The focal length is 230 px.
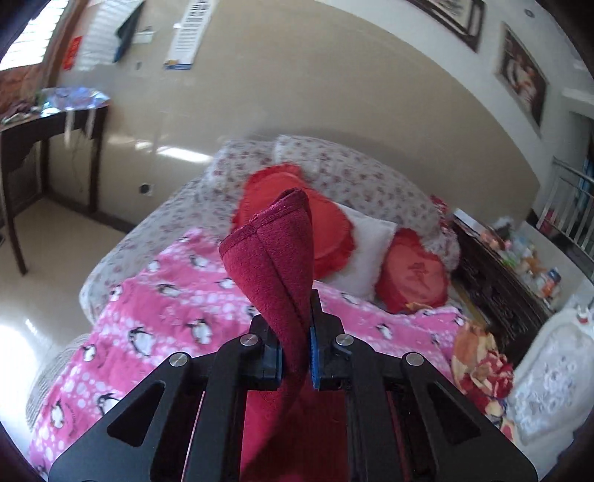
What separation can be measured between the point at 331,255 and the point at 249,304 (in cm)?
39.4

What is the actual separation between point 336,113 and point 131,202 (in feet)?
4.555

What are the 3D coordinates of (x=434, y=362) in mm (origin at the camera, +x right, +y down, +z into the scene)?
(342, 293, 424)

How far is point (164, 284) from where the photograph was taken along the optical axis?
40.4 centimetres

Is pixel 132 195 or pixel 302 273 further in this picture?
pixel 132 195

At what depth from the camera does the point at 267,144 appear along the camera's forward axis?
3.054 feet

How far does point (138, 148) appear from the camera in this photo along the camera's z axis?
107.0cm

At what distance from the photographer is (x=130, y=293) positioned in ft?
1.075

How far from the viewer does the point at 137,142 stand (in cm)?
105.3

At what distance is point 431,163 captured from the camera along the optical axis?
1.175m

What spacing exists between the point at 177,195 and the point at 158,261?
0.472 meters

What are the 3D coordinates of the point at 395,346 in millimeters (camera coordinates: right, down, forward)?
(231, 238, 447)

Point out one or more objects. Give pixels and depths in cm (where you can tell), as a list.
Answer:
- dark desk (44, 122)
- cluttered dark cabinet (498, 274)
- sweater (274, 259): 8.5 cm
- patterned cloth (482, 366)
- blanket (167, 315): 33.2 cm
- white pillow (362, 252): 82.4 cm

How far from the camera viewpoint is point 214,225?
2.452 feet

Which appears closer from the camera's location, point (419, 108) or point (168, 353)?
point (168, 353)

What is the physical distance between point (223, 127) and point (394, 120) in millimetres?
939

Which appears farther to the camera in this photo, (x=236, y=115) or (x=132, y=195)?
(x=132, y=195)

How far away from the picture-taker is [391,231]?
3.004 feet
